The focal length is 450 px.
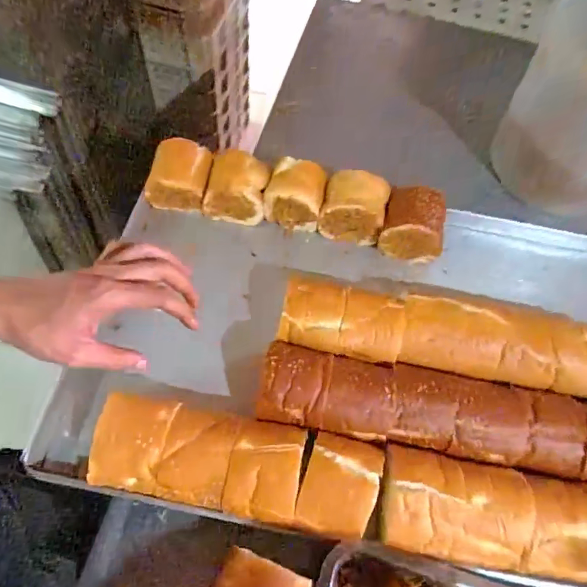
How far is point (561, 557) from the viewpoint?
16.91 inches

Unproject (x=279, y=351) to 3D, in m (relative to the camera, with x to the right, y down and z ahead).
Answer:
(-0.015, 0.063, 0.496)

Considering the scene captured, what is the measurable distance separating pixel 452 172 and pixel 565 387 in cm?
45.5

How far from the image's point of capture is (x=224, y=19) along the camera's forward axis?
1287mm

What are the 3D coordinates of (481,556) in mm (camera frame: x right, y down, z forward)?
(182, 254, 440)

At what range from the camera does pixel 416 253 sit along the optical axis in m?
0.620

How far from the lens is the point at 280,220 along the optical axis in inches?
25.04

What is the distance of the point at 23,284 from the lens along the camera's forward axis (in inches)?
13.75

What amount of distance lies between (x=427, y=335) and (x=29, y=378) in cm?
139.9

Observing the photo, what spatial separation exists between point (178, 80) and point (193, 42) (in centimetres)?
14.6

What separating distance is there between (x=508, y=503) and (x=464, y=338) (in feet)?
0.573

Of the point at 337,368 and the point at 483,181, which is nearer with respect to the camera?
the point at 337,368

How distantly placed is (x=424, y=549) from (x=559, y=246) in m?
0.473

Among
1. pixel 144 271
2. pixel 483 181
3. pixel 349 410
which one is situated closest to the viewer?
pixel 144 271

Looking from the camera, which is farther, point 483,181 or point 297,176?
point 483,181

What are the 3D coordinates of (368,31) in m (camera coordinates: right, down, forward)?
(0.145, -0.505, 0.876)

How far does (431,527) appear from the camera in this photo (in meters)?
0.427

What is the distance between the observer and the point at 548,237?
0.669m

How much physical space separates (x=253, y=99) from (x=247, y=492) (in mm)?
1921

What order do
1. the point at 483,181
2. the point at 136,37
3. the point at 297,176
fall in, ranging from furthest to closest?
the point at 136,37
the point at 483,181
the point at 297,176

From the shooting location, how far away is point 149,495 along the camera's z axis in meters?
0.459

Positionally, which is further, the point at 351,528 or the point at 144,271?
the point at 351,528

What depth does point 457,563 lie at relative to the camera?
442 mm
